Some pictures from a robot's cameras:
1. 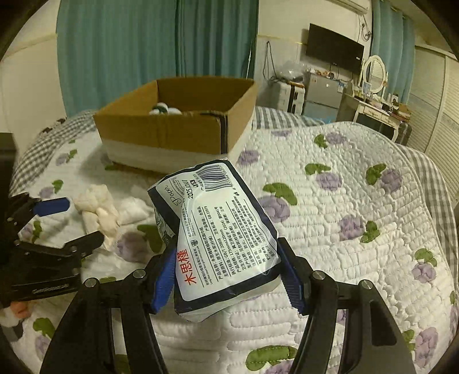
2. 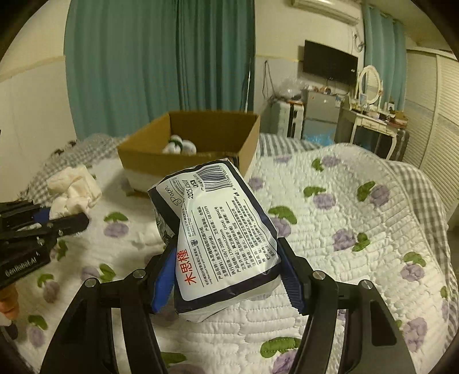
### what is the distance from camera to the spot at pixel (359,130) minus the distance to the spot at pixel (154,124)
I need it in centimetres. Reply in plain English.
Taking the spot at pixel (154,124) as the reference, the spot at pixel (359,130) is farther away by 129.0cm.

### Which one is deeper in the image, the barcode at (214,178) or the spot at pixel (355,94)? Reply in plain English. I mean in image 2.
Ranking the spot at pixel (355,94) and the barcode at (214,178) by depth, the farther comes out as the spot at pixel (355,94).

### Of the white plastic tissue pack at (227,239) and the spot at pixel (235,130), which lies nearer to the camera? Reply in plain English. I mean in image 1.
The nearer to the camera, of the white plastic tissue pack at (227,239) and the spot at pixel (235,130), is the white plastic tissue pack at (227,239).

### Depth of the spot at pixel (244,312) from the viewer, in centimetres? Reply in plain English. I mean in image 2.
The spot at pixel (244,312) lies at roughly 16.2cm from the camera.

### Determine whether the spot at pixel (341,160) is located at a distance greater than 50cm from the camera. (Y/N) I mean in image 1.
N

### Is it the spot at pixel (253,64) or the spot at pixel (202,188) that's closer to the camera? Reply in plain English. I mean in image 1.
Between the spot at pixel (253,64) and the spot at pixel (202,188), the one closer to the camera is the spot at pixel (202,188).

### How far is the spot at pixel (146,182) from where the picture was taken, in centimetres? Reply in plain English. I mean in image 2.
In camera coordinates, the spot at pixel (146,182) has a depth of 27.4cm.

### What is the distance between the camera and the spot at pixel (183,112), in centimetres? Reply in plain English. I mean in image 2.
Looking through the camera, the spot at pixel (183,112) is about 36.7cm away.

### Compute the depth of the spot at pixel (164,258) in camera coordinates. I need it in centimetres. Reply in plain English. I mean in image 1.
The photo places the spot at pixel (164,258) at a depth of 8.8cm.

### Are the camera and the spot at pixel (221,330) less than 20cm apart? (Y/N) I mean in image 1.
Y

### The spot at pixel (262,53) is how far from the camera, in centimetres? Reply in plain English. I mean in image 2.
In camera coordinates, the spot at pixel (262,53) has a depth of 149.7cm.

